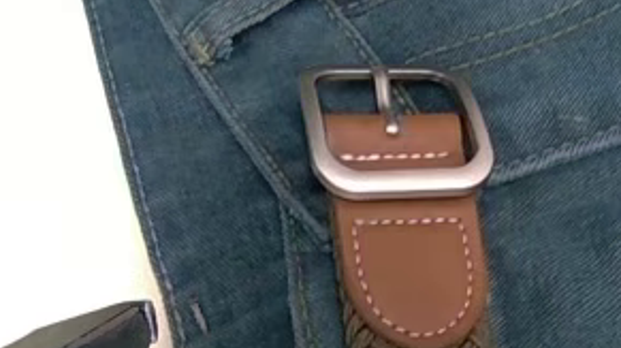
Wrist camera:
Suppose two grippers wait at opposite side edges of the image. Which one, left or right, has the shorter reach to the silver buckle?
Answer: right
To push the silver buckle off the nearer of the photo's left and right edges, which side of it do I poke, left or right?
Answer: left
